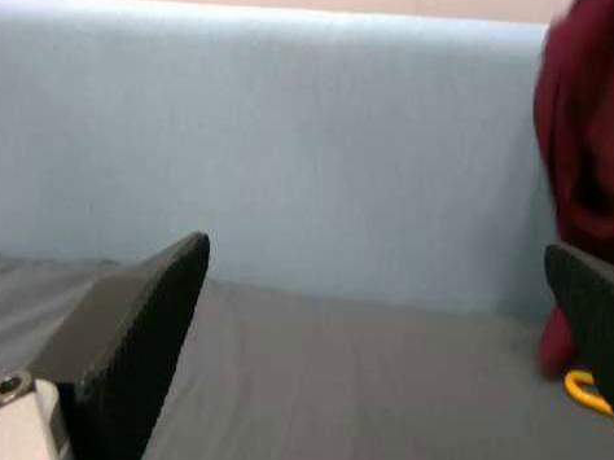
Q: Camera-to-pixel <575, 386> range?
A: 40.7 cm
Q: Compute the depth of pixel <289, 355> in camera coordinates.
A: 47.5 cm
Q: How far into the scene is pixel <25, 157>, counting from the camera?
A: 58.1 cm
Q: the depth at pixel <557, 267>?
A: 11.3 cm
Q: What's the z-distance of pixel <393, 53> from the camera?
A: 45.9 cm
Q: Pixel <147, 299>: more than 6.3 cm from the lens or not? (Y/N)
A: Y
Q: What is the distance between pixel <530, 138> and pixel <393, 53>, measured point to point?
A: 17.0 cm
